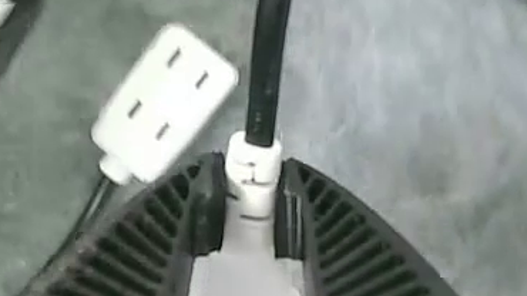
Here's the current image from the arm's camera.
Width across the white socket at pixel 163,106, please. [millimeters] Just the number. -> 30
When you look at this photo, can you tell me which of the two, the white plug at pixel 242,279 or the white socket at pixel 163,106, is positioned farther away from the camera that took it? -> white socket
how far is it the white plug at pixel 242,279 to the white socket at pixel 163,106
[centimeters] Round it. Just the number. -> 10
